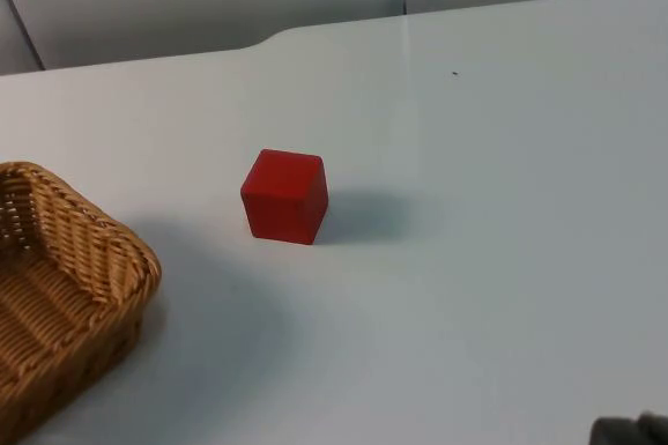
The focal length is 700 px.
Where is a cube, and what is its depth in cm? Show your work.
Position in the image: (286, 195)
Edge pixels: (278, 240), (290, 151)
Size in the image = sqrt((290 - 278)**2 + (240 - 151)**2) = 90 px
Physical size ~ 6.7 cm
Distance from the camera = focal length * physical size / size in the image = 700 * 6.7 / 90 = 52.1 cm
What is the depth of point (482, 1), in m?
0.78
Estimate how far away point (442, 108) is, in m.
0.64
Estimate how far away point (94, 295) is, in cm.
50.9
